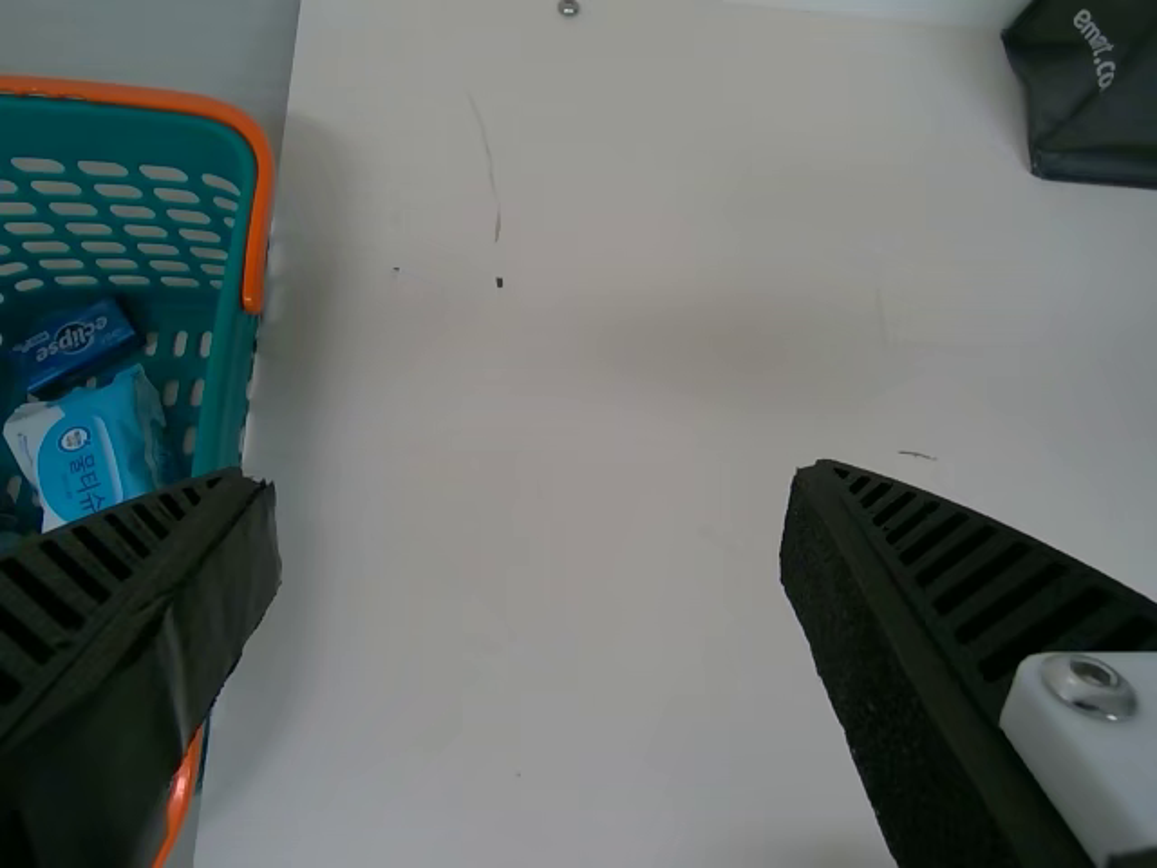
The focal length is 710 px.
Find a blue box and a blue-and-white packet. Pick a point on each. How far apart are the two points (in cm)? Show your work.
Blue box: pixel (76, 346), depth ≈ 47.9 cm
Blue-and-white packet: pixel (102, 454), depth ≈ 42.6 cm
Offset in the image plane ≈ 9.0 cm
Depth offset = 47.9 - 42.6 = 5.3 cm
Distance = sqrt(offset in the image plane^2 + depth offset^2) = sqrt(9.0^2 + 5.3^2) = 10.4 cm
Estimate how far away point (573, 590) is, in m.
0.357
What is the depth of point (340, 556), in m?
0.348
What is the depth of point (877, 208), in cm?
44.9
